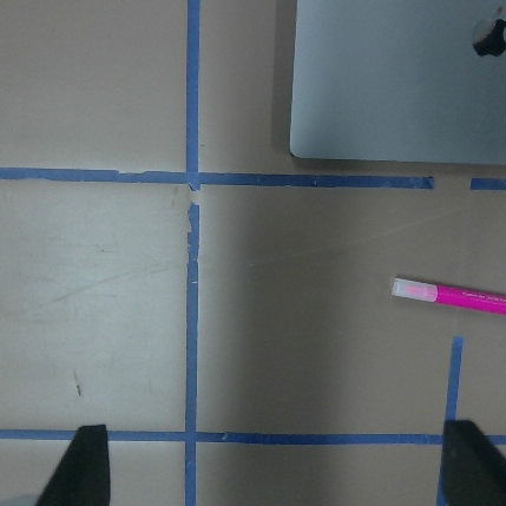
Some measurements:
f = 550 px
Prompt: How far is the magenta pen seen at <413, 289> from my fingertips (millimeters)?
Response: ~357 millimeters

